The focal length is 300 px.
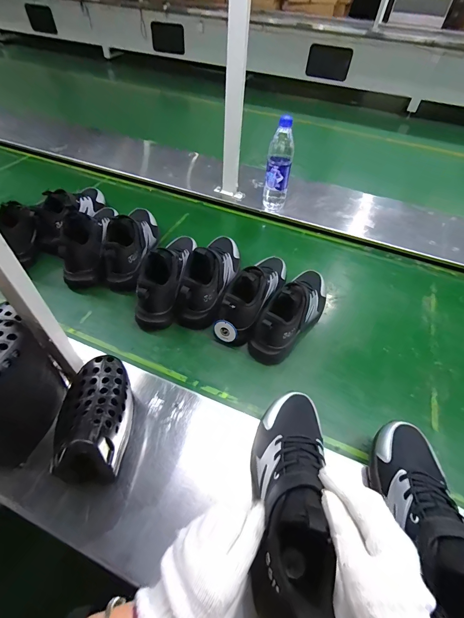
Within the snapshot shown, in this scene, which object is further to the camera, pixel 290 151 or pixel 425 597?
pixel 290 151

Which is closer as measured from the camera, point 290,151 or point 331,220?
point 290,151

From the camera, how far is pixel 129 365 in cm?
52.2

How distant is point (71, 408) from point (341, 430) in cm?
41.1

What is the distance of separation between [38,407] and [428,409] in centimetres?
62.3

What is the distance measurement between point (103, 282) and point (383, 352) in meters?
0.623

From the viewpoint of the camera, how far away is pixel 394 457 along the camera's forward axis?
0.389 metres

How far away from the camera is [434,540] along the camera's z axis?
11.50 inches

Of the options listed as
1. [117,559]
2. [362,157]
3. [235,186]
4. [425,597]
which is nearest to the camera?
[425,597]

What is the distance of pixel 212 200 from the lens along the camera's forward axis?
93.9cm

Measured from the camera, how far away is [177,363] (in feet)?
1.828

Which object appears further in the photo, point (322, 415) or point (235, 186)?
point (235, 186)

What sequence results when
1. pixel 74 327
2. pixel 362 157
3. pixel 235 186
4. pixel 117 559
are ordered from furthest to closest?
pixel 362 157, pixel 235 186, pixel 74 327, pixel 117 559

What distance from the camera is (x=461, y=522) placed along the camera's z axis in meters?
0.316

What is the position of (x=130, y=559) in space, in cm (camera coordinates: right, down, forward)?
(-12.3, 30.5, 36.0)

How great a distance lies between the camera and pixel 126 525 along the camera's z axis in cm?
37.3

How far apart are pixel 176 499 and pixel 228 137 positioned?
824 mm

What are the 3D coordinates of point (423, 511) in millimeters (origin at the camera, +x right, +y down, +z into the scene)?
(208, 220, 322)

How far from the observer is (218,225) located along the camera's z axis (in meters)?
0.949

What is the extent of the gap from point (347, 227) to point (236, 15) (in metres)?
0.563

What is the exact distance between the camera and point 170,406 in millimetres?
474

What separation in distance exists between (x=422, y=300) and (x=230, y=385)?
50.2cm

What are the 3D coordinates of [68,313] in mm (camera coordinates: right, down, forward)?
(-336, 9, 611)
